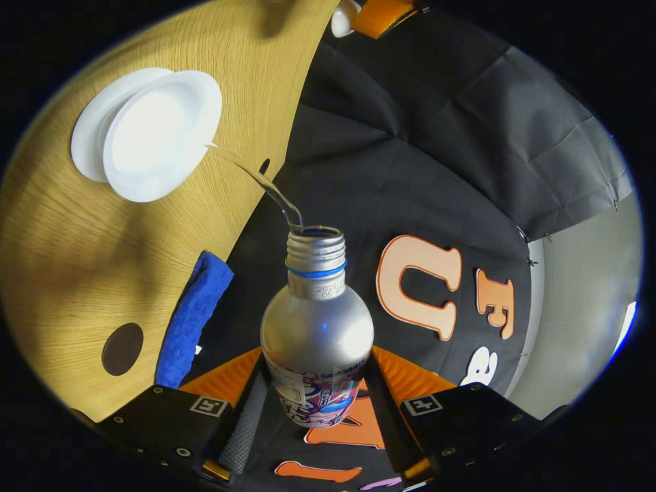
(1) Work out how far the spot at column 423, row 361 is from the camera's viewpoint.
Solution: about 18.8 inches
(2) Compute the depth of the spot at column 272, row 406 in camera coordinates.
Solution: about 15.0 inches
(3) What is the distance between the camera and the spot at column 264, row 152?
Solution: about 17.2 inches
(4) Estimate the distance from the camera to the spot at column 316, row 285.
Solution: about 3.5 inches
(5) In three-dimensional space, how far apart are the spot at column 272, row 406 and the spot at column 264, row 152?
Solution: about 26.6 inches
